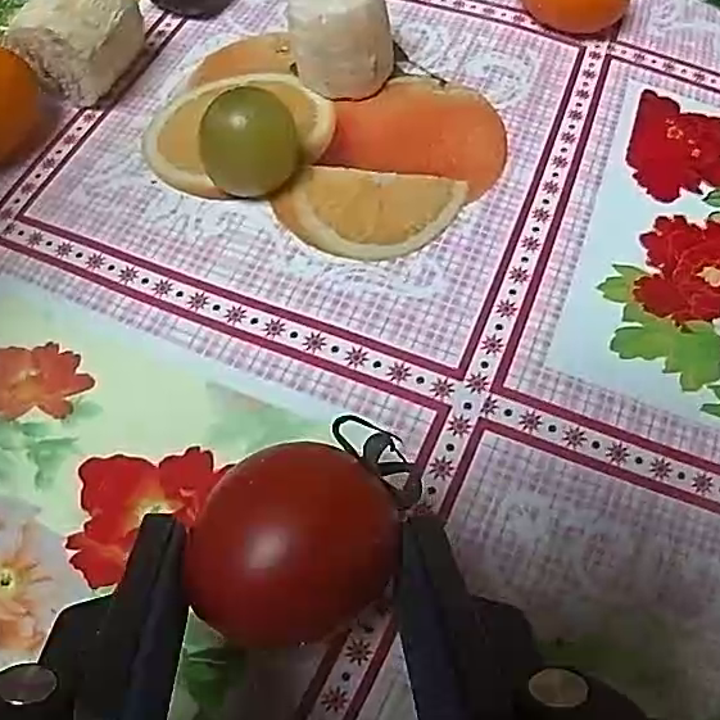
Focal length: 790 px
<question>How far into the scene is the red cherry tomato, counting from the camera? No need to be exact. Write numbers in words.</question>
<answer>four inches</answer>
<question>Is the red cherry tomato small enough across to fit a 2 inches opening? True or false?</question>
<answer>true</answer>
